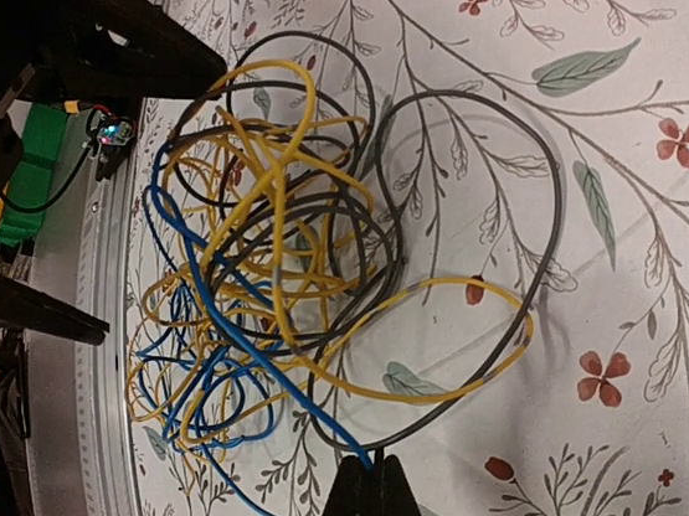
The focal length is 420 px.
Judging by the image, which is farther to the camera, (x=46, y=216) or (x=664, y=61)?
(x=46, y=216)

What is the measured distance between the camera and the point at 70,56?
4.55 inches

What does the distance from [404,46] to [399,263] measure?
8.3cm

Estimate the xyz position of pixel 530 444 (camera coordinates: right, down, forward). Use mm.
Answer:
(47, 48, 93)

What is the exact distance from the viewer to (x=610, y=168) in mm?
92

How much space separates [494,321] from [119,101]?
0.382 m

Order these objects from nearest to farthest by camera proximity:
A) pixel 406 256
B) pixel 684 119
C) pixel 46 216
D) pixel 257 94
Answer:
pixel 684 119
pixel 406 256
pixel 257 94
pixel 46 216

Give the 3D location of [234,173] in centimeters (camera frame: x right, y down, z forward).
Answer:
(-5.4, -4.1, 20.0)

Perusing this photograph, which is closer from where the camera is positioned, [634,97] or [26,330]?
[634,97]

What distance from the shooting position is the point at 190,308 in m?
0.203

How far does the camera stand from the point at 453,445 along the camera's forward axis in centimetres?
10.7

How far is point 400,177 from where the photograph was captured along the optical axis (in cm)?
13.5

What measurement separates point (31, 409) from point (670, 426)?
73.2cm

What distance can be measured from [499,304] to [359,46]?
11.9cm

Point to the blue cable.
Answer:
(234, 333)

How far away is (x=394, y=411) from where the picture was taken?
121 millimetres

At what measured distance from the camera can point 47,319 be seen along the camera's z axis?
7.7 cm

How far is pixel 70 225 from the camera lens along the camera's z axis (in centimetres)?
42.9
